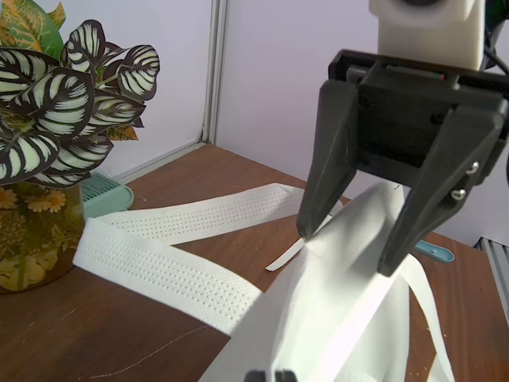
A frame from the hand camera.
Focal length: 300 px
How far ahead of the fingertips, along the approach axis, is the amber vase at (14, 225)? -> ~22.0 cm
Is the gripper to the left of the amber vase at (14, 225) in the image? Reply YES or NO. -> NO
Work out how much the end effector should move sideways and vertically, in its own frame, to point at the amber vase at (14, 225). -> left 27.7 cm / down 7.7 cm
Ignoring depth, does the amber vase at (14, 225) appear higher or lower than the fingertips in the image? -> higher
